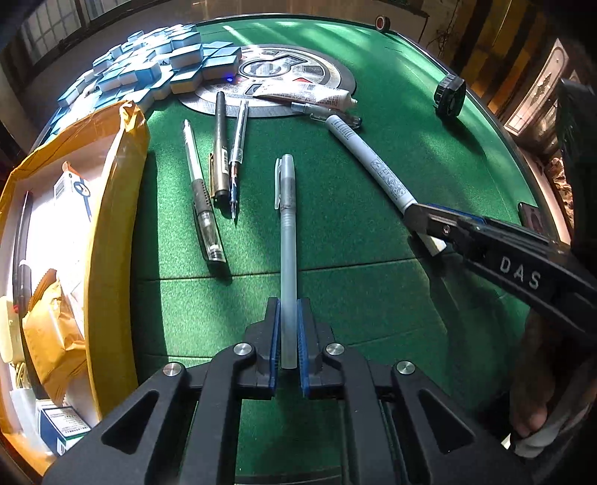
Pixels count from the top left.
**How long would a straight line from the spot at pixel (429, 97) to the spot at pixel (299, 172) be in mm?**
About 276 mm

**Does the spot at pixel (429, 97) fall at a range of less than 400 mm from the camera? Reply YES or NO.**
YES

**How far does the spot at pixel (101, 329) lie from the point of view of this shot in mm?**
About 78 mm

**What's the range from the camera to the spot at pixel (314, 197) in mm?**
About 160 mm

